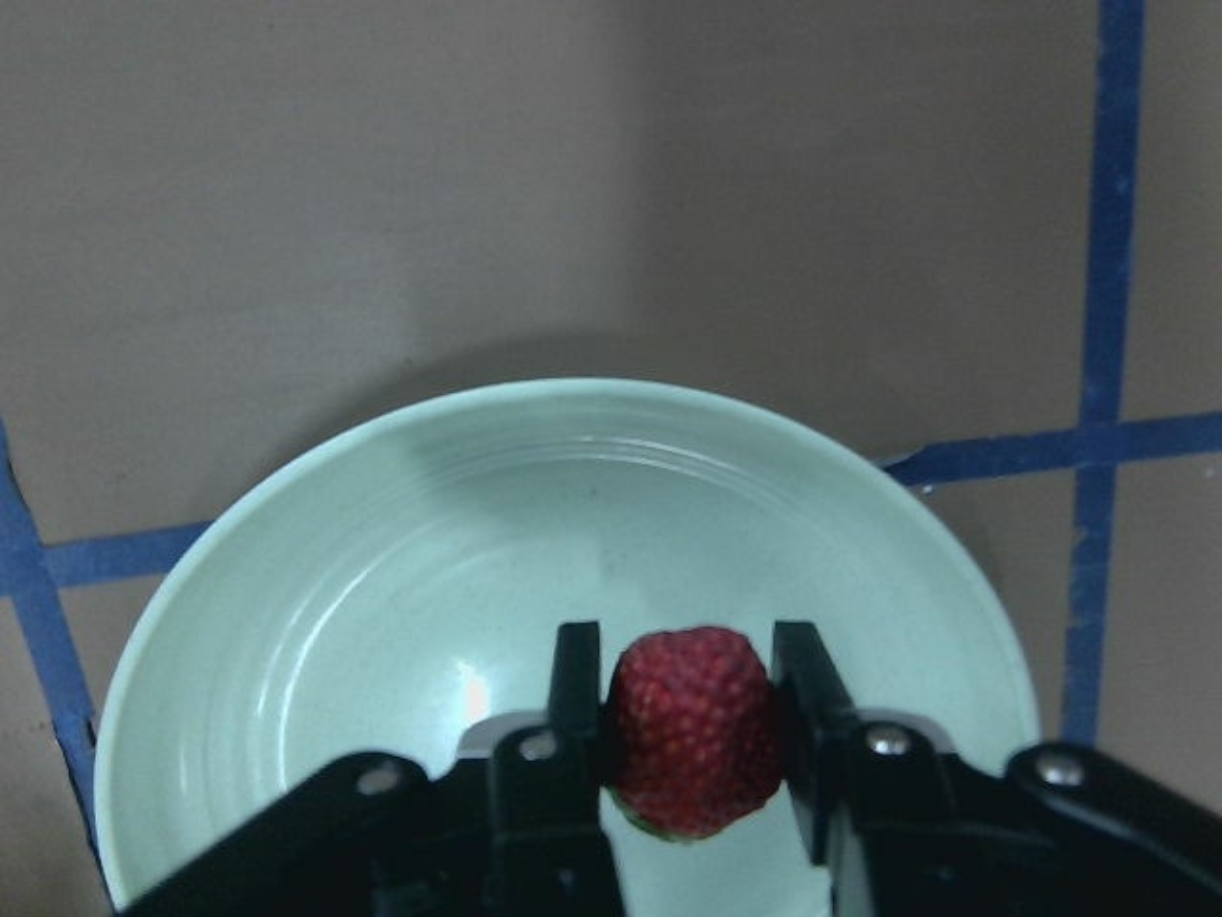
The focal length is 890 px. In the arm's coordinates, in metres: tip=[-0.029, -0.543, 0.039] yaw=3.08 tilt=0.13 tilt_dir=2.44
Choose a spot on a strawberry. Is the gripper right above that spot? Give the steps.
Strawberry: at (690, 711)
Spot straight below the gripper: (691, 672)
Gap right in the picture ~ -0.005 m
Gap up in the picture ~ 0.009 m (as if seen from straight overhead; perspective puts the point's pixel below the landing spot)
Picture right, in the arm's axes = (cos(yaw), sin(yaw)) = (cos(3.08), sin(3.08)) = (-0.998, 0.062)
Picture up, in the arm's axes = (-sin(yaw), cos(yaw)) = (-0.062, -0.998)
Move = gap right * picture right + gap up * picture up = -0.005 * (-0.998, 0.062) + 0.009 * (-0.062, -0.998) = (0.004, -0.009) m
Goal = tip + move = (-0.029, -0.543) + (0.004, -0.009) = (-0.025, -0.552) m
Length of the move = sqrt(0.004**2 + (-0.009)**2) = 0.010 m
Lined up (within 0.02 m)? 0.010 < 0.02, so yes
